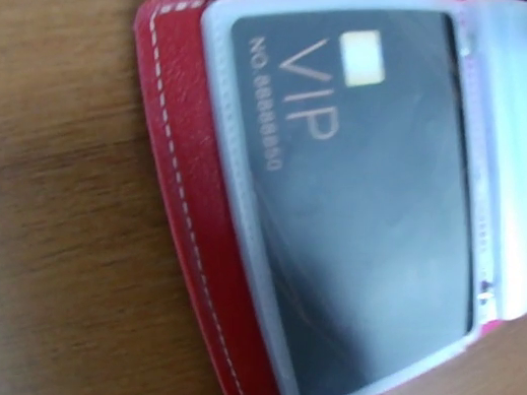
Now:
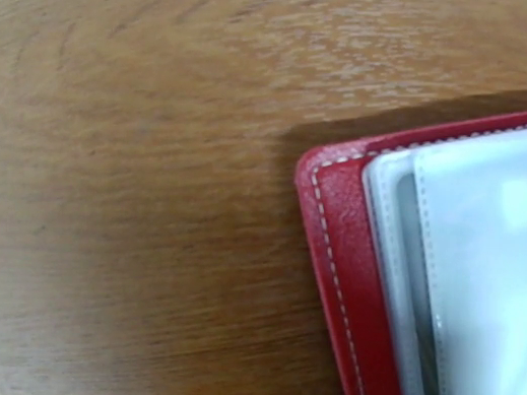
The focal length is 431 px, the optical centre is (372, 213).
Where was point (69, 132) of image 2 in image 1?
out of view
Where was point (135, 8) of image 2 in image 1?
out of view
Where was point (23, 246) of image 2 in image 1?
out of view
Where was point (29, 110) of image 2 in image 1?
out of view
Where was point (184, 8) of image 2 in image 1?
out of view
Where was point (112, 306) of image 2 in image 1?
out of view
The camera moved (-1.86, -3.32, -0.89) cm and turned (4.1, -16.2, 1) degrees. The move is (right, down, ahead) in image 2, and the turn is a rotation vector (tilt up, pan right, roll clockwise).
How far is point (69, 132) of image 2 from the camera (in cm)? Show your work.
Match in image 1: out of view, so can't triangulate
Depth by eye: about 7.2 cm
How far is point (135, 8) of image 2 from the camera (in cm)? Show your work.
Match in image 1: out of view, so can't triangulate
Depth by eye: about 7.2 cm
